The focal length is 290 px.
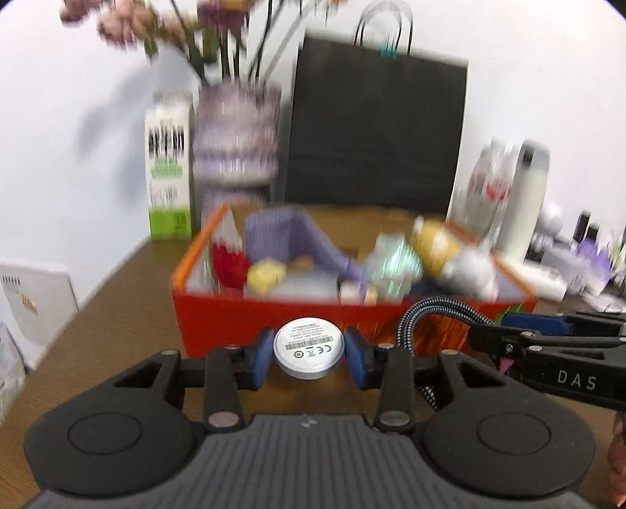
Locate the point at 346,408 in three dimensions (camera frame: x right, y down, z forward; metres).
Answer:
(0.027, 0.108, 0.195)

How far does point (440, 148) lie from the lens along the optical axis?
1.254ft

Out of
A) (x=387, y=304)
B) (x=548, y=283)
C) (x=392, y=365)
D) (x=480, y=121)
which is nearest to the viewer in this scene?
(x=392, y=365)

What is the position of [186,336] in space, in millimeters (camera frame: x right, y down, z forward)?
(-94, 56, 205)

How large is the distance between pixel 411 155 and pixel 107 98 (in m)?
0.59

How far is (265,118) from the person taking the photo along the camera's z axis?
369 millimetres

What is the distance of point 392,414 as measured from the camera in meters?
0.06

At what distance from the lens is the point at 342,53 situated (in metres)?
0.34

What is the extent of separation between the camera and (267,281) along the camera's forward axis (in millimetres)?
241

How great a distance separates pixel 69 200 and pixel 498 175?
934 millimetres

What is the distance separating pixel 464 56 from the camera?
1.335ft

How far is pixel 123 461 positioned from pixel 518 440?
0.266 feet

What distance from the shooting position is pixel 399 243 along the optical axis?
0.916 ft

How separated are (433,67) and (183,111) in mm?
379

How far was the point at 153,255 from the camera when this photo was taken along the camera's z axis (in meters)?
0.38

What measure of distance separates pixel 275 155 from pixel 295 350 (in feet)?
1.14

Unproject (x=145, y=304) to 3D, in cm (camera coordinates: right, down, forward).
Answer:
(-17.9, 4.6, 28.0)

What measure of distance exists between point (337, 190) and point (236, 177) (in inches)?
5.72

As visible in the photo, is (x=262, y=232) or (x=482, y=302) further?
(x=262, y=232)

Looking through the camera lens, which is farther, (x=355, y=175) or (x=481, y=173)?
(x=481, y=173)

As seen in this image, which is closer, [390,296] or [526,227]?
[390,296]

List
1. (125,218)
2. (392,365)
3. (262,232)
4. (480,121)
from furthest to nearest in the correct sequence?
(125,218)
(480,121)
(262,232)
(392,365)

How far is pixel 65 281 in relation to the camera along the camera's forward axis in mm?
583
